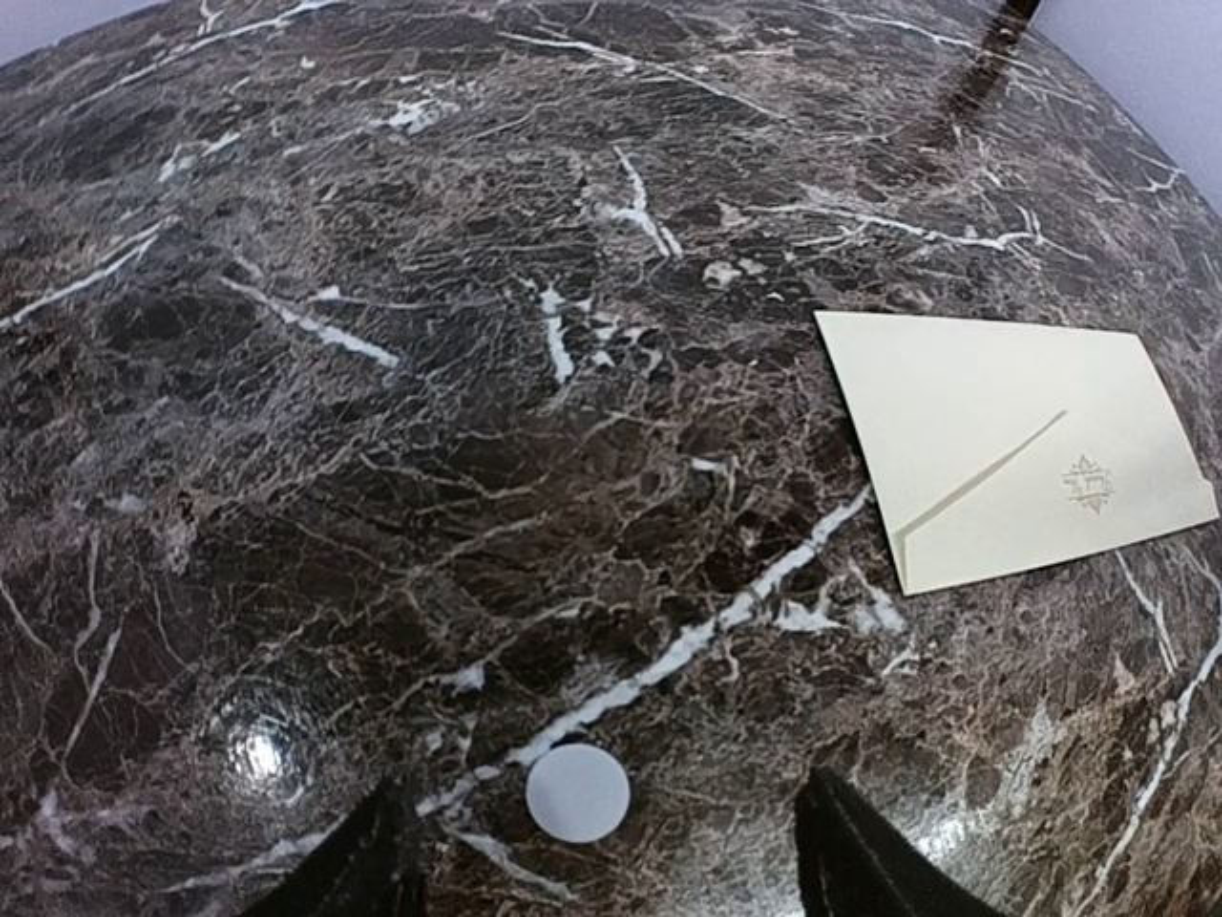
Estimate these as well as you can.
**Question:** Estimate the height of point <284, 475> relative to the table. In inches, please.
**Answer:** 0.0 inches.

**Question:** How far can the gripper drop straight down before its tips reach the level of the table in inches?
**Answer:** 2.7 inches.

